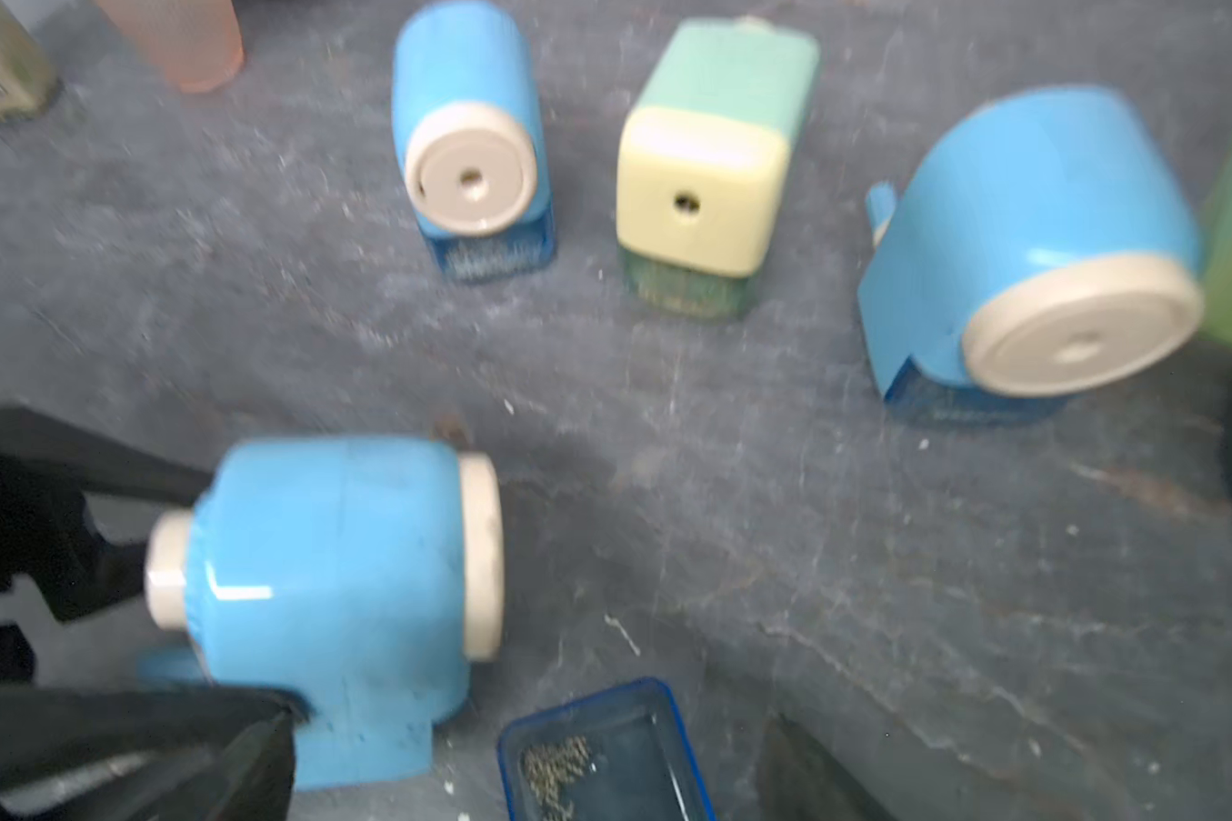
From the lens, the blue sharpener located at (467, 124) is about 207 millimeters away.
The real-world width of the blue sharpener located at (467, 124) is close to 53 millimeters.
